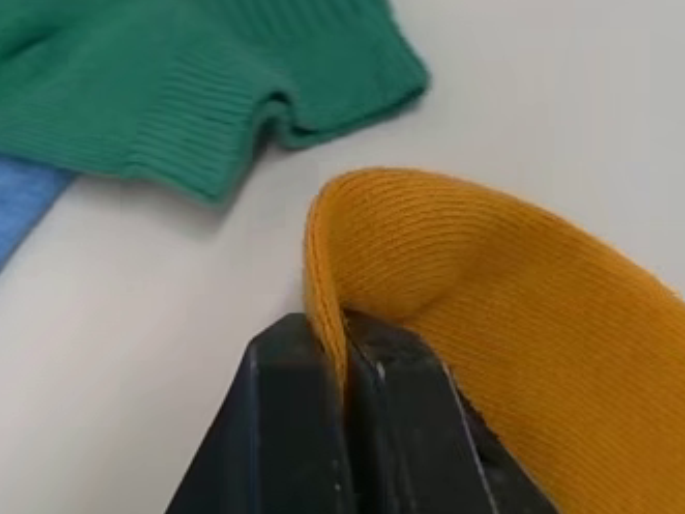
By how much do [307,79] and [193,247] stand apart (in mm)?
40

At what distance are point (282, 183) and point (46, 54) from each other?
0.054 meters

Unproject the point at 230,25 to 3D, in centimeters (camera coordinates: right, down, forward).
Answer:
(-2.2, -4.5, 15.8)

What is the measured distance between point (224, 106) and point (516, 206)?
2.13 inches

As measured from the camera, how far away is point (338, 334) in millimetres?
83

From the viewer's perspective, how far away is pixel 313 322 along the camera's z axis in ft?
0.275

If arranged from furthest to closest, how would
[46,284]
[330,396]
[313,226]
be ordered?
[46,284] → [313,226] → [330,396]

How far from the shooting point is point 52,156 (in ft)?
0.469

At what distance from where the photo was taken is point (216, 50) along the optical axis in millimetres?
147

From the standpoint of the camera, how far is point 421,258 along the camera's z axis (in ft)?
0.351

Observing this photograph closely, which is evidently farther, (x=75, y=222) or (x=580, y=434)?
(x=75, y=222)

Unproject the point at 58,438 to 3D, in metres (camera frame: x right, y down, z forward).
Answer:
(-0.043, 0.027, 0.120)

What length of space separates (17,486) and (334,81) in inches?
3.57

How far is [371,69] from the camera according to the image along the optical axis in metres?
0.157

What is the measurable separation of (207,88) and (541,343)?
0.229 feet

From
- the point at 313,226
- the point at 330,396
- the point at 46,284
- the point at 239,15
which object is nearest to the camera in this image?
the point at 330,396

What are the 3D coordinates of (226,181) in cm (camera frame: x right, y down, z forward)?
(-1.9, -1.2, 13.3)

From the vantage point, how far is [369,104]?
155 mm

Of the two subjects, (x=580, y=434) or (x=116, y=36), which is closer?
(x=580, y=434)

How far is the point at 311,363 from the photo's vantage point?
73 mm

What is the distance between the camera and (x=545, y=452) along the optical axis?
0.345ft

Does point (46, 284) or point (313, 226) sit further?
point (46, 284)

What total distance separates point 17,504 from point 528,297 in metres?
0.078
